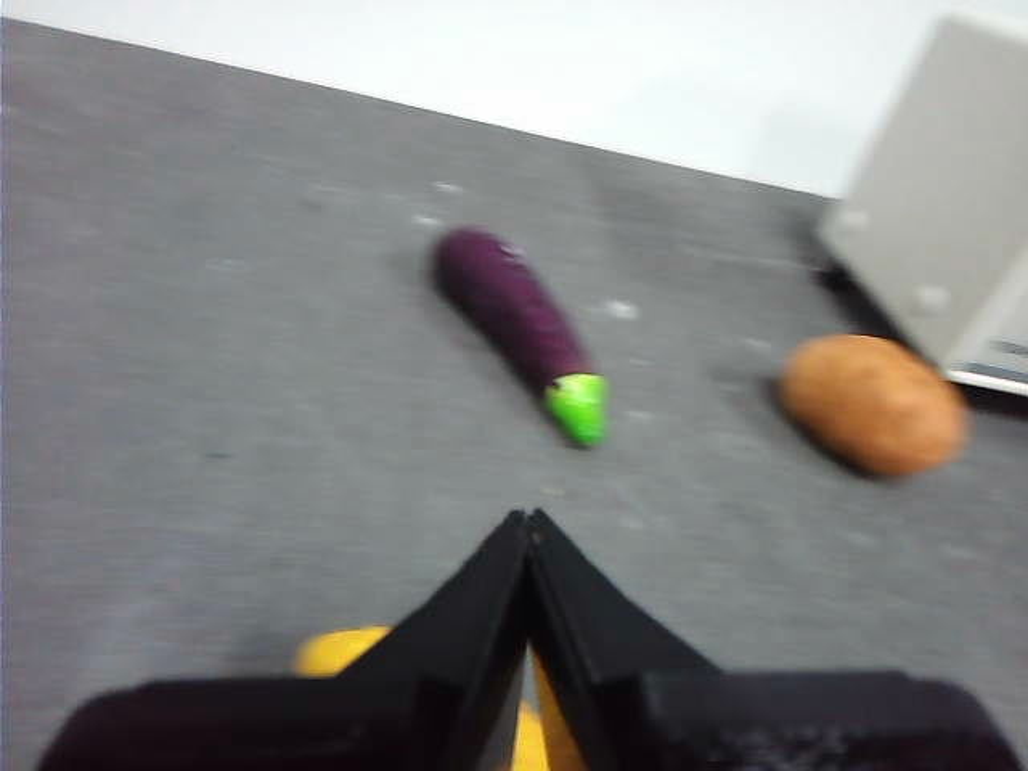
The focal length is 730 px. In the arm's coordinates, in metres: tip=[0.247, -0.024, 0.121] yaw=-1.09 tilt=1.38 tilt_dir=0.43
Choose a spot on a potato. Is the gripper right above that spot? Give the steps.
Potato: at (871, 403)
Going straight down, the gripper lands: below the picture
Offset right in the picture ~ 0.192 m
Offset up in the picture ~ 0.212 m
Picture right, in the arm's axes = (cos(yaw), sin(yaw)) = (cos(-1.09), sin(-1.09)) = (0.462, -0.887)
Picture up, in the arm's axes = (-sin(yaw), cos(yaw)) = (0.887, 0.462)
Move = offset right * picture right + offset up * picture up = 0.192 * (0.462, -0.887) + 0.212 * (0.887, 0.462) = (0.277, -0.072) m
Goal = tip + move = (0.247, -0.024) + (0.277, -0.072) = (0.524, -0.096) m
Length of the move = sqrt(0.277**2 + (-0.072)**2) = 0.286 m
Lined up (within 0.02 m)? 0.286 >= 0.02, so no
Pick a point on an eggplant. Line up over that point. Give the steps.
Eggplant: at (522, 326)
Going straight down, the gripper lands: below the picture
Offset right in the picture ~ 0.017 m
Offset up in the picture ~ 0.232 m
Picture right, in the arm's axes = (cos(yaw), sin(yaw)) = (cos(-1.09), sin(-1.09)) = (0.462, -0.887)
Picture up, in the arm's axes = (-sin(yaw), cos(yaw)) = (0.887, 0.462)
Move = offset right * picture right + offset up * picture up = 0.017 * (0.462, -0.887) + 0.232 * (0.887, 0.462) = (0.214, 0.092) m
Goal = tip + move = (0.247, -0.024) + (0.214, 0.092) = (0.461, 0.068) m
Length of the move = sqrt(0.214**2 + 0.092**2) = 0.233 m
Lined up before moving (within 0.02 m)? 0.233 >= 0.02, so no
